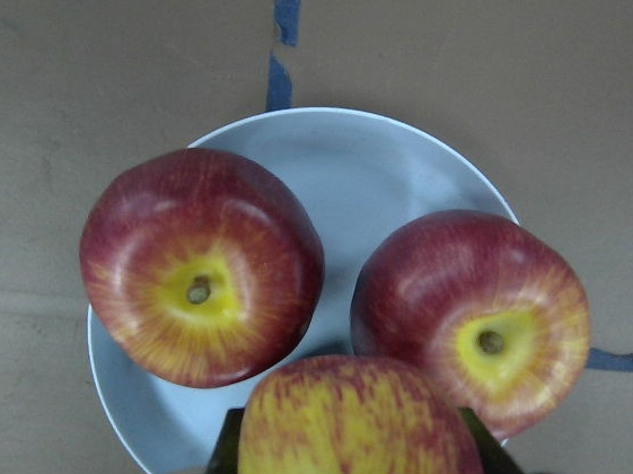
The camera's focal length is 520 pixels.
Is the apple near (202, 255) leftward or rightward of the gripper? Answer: Left
